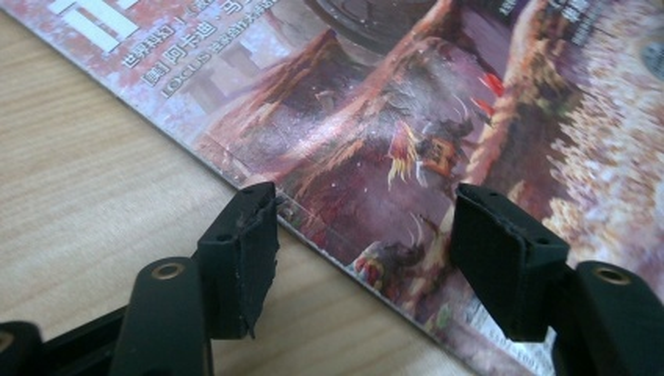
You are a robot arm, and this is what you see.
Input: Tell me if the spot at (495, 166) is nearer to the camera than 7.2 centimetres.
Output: no
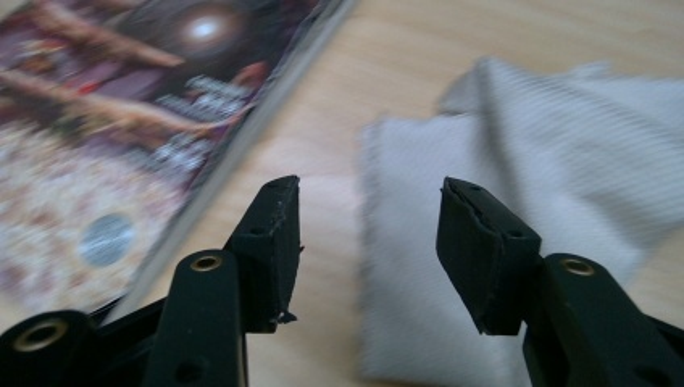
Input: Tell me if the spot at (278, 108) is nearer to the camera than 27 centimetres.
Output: yes
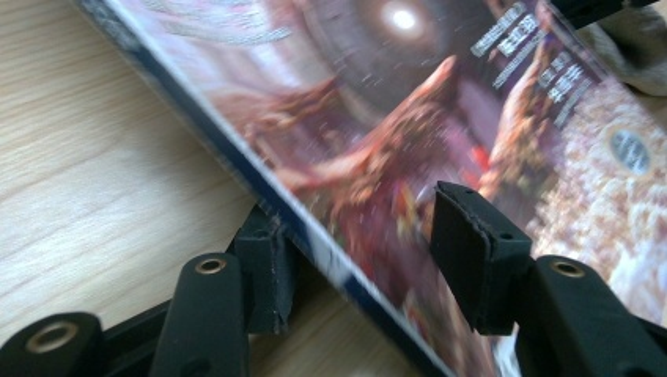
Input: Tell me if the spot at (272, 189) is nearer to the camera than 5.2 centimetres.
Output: no
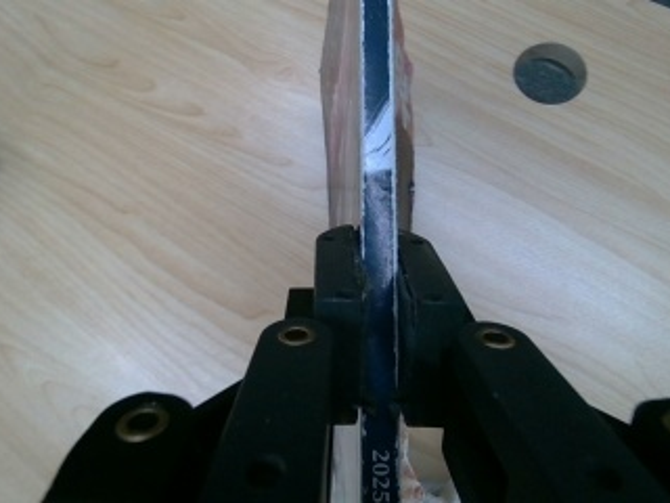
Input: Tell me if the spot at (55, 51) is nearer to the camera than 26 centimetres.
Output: no
